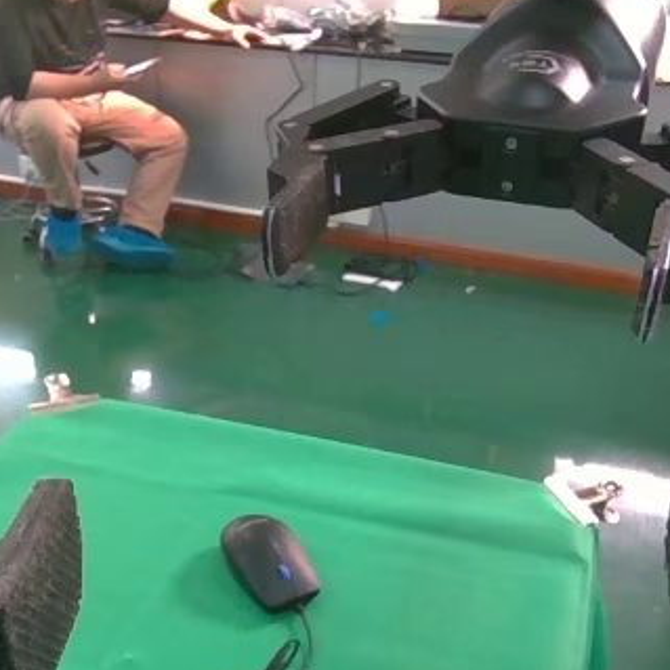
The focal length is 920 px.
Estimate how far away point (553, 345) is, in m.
2.927
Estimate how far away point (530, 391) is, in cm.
267.9
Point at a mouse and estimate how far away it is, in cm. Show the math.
Position in the image: (267, 559)
Edge pixels: (242, 583), (298, 542)
Size in pixels = √((298 - 242)² + (583 - 542)²) = 69 px
Physical size ≈ 5.8 cm
Depth = focal length × physical size / size in pixels = 920 × 5.8 / 69 = 77.3 cm
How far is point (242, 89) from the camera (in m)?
3.403
